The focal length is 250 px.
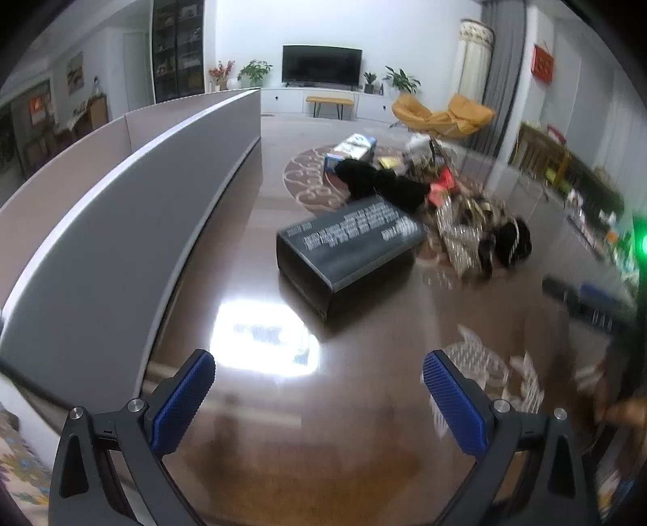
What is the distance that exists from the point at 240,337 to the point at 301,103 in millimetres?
2987

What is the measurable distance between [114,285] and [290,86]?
3183 millimetres

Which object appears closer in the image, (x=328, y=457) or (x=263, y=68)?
(x=328, y=457)

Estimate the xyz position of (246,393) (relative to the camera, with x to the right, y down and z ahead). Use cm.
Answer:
(-3.7, 5.9, 11.7)

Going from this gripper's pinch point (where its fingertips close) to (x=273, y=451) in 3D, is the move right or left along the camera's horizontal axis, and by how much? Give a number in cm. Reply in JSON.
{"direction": "left", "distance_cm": 2.0}

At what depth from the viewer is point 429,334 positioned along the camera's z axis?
5.72 inches

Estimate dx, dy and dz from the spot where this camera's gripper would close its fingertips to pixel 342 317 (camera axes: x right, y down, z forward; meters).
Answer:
(0.016, -0.012, 0.021)

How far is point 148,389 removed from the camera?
109mm

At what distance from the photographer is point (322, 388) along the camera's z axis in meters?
0.121

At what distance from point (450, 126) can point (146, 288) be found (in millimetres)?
2125

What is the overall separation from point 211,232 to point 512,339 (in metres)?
0.262

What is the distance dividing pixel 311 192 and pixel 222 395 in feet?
0.689

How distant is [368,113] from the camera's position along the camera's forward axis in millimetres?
2313

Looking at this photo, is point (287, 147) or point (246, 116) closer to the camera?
point (246, 116)

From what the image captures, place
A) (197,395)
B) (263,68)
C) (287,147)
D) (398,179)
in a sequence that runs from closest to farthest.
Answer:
1. (197,395)
2. (398,179)
3. (287,147)
4. (263,68)

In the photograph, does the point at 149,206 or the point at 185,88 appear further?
the point at 185,88

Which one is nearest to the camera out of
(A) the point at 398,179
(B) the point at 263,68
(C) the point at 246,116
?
(A) the point at 398,179

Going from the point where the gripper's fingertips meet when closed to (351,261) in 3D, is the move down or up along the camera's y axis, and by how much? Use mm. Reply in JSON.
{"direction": "up", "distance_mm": 45}

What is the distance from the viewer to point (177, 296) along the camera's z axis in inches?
6.05

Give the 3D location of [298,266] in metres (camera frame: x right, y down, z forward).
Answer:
(-0.011, -0.008, 0.145)

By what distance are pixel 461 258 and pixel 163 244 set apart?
23.9cm

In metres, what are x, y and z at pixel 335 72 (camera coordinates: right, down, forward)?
(0.212, -2.388, 2.116)

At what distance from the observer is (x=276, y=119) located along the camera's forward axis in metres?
0.503

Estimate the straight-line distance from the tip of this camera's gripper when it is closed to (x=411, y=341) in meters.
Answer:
0.060

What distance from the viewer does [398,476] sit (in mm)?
90

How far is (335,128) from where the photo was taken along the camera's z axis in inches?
17.85

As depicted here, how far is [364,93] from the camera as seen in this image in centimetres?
216.3
